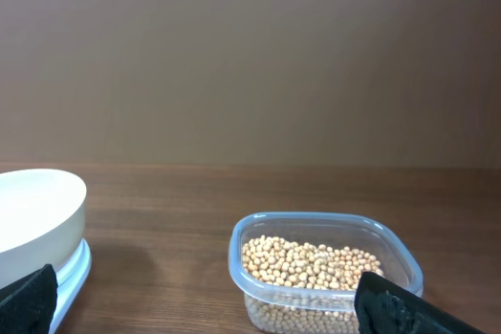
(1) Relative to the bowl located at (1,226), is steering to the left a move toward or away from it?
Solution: toward
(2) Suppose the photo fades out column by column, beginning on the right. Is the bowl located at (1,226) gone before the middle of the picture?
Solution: no
